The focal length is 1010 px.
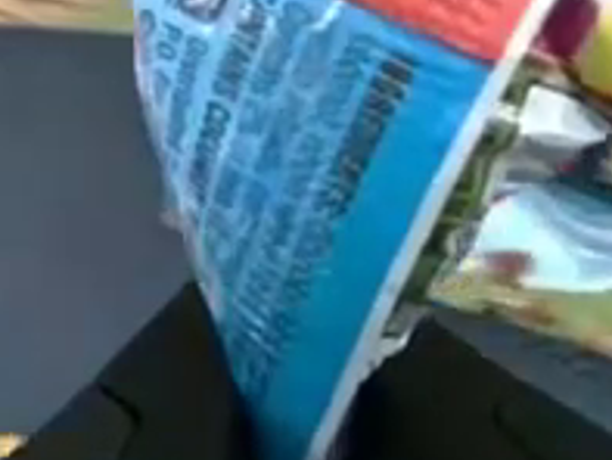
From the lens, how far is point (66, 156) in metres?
0.19

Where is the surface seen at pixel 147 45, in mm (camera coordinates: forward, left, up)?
(79, 13, 15)

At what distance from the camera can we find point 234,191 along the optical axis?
0.07m

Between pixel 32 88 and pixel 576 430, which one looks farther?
pixel 32 88

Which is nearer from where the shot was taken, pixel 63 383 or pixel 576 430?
pixel 576 430

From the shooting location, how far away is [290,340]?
0.08 m

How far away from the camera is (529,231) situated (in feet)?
0.56

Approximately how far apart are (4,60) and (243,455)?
5.18 inches

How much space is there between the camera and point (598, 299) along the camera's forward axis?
16.8 cm

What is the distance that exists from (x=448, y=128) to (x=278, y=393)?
0.082 feet

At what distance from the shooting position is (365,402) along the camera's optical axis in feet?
0.26

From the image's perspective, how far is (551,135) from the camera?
0.241ft

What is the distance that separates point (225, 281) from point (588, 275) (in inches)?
4.14

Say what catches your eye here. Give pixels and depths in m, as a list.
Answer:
- red-and-blue bar (355, 57): 0.068 m

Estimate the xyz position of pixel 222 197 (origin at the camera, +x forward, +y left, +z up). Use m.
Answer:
(0.076, 0.007, 0.003)

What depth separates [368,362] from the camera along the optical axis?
0.244 ft
